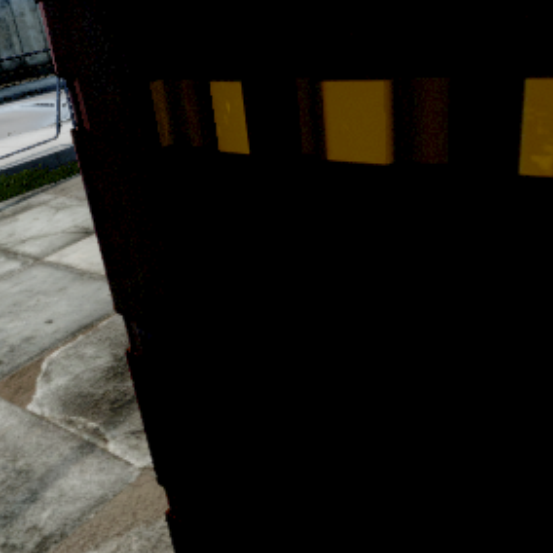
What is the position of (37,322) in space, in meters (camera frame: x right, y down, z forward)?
(-2.43, 0.47, 6.12)

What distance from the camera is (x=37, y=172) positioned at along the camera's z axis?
1121cm

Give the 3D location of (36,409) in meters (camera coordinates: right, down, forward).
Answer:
(-1.92, 1.06, 4.78)

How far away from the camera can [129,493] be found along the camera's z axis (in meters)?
3.88

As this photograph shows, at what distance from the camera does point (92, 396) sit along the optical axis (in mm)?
4881

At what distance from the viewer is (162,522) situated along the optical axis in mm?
3641

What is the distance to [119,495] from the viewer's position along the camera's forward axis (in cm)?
387

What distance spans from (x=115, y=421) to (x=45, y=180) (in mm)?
8134

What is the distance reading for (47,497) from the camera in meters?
3.91

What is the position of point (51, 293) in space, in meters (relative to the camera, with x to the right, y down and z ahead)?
(-2.51, 0.19, 6.72)

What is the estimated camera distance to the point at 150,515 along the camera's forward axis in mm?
3703

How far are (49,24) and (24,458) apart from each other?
11.7 ft

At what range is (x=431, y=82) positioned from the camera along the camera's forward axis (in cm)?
113

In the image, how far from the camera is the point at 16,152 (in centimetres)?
1287
